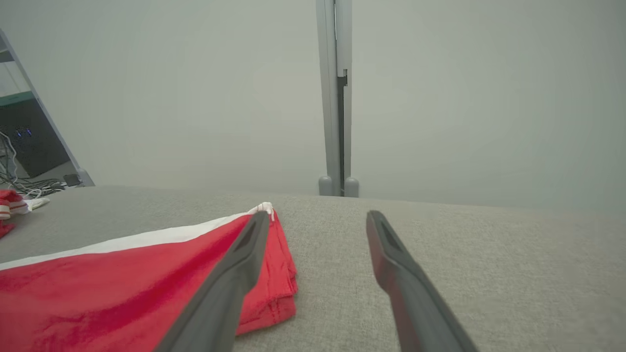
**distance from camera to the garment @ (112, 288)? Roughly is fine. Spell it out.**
Nineteen centimetres

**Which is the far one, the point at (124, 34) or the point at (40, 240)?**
The point at (124, 34)

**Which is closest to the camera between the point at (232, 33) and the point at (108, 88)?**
The point at (232, 33)

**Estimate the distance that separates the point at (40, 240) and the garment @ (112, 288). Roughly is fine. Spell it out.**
Twenty-three centimetres

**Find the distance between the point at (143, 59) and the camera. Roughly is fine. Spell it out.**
Sixty-three centimetres

